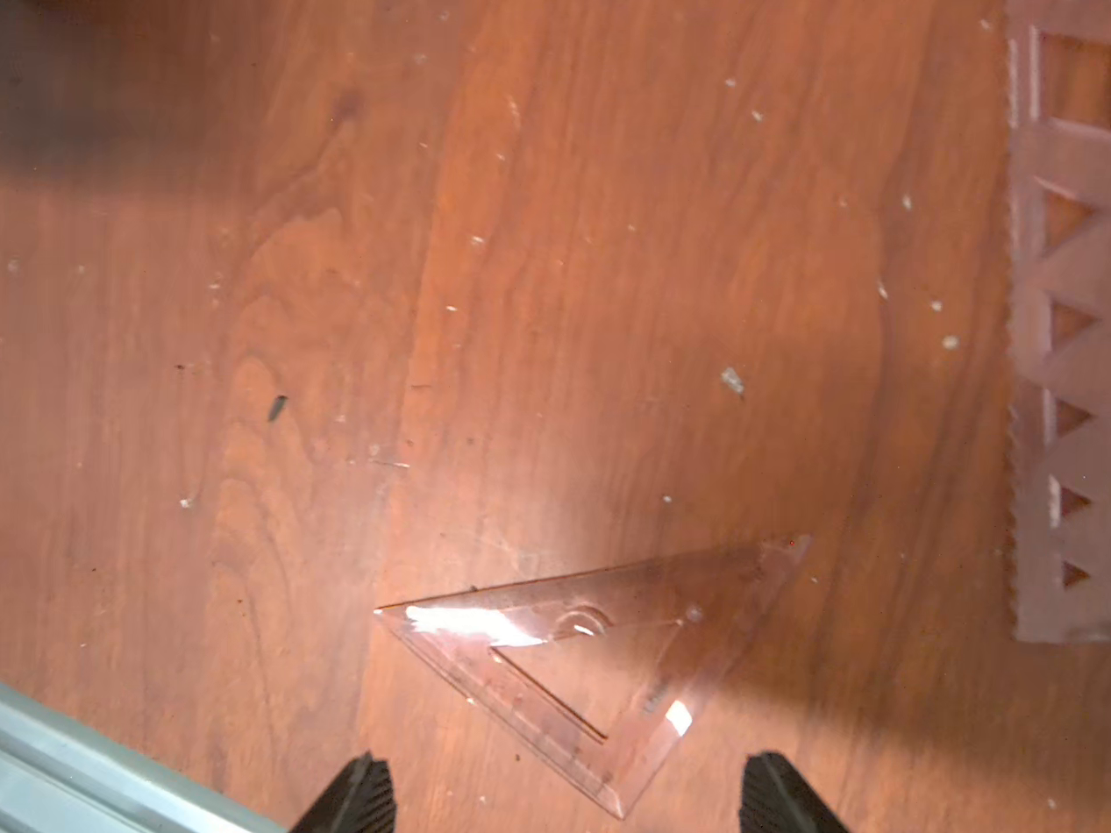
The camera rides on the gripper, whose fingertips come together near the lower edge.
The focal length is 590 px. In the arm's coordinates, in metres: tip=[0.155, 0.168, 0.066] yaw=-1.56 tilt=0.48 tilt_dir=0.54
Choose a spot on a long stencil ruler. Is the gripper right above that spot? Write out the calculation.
Long stencil ruler: at (1098, 0)
Where the gripper would land: (639, 656)
Offset right in the picture ≈ 0.093 m
Offset up in the picture ≈ 0.138 m
Picture right, in the arm's axes = (cos(yaw), sin(yaw)) = (cos(-1.56), sin(-1.56)) = (0.011, -1.000)
Picture up, in the arm's axes = (-sin(yaw), cos(yaw)) = (1.000, 0.011)
Move = offset right * picture right + offset up * picture up = 0.093 * (0.011, -1.000) + 0.138 * (1.000, 0.011) = (0.139, -0.091) m
Goal = tip + move = (0.155, 0.168) + (0.139, -0.091) = (0.294, 0.077) m
Length of the move = sqrt(0.139^2 + (-0.091)^2) = 0.166 m
Lined up (within 0.02 m)? 0.166 >= 0.02, so no
